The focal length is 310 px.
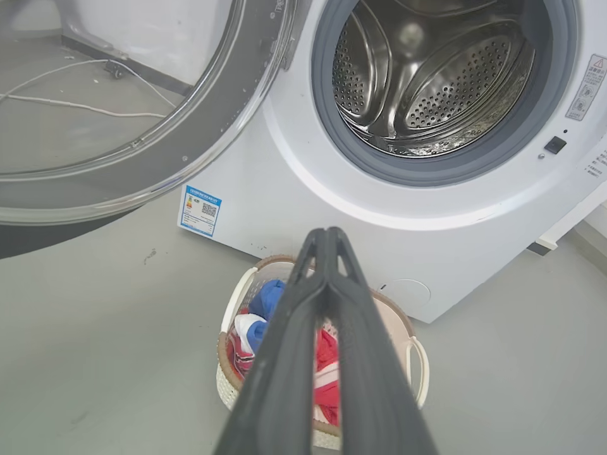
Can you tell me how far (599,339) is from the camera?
935 mm

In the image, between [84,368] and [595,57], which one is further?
[84,368]

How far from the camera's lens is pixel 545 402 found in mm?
692

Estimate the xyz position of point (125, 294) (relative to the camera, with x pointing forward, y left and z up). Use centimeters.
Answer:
(56.5, 31.0, -11.6)

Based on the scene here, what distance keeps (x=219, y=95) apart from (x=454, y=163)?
36.9 centimetres

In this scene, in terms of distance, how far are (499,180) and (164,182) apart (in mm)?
477

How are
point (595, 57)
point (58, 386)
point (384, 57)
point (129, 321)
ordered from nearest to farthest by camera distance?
point (595, 57) < point (58, 386) < point (129, 321) < point (384, 57)

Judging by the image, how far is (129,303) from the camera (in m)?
0.556

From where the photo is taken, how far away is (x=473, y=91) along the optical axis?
0.723 m

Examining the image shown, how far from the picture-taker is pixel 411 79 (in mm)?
742

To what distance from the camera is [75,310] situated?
52.1cm

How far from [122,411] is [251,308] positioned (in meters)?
0.221

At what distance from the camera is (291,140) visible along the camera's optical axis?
1.649 ft

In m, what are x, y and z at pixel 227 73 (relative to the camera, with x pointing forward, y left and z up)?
(0.300, 0.074, 0.149)

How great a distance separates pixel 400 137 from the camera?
0.838m

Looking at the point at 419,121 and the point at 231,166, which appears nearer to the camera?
the point at 231,166

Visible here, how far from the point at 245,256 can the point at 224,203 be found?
5.99 inches

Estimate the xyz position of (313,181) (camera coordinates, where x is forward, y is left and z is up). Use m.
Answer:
(0.535, -0.016, 0.079)

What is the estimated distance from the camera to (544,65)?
364 millimetres

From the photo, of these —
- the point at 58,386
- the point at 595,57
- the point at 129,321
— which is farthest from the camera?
the point at 129,321

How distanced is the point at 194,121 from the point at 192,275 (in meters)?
0.391

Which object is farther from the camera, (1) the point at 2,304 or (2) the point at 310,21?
(1) the point at 2,304

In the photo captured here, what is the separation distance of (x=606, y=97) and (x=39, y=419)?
85.7cm
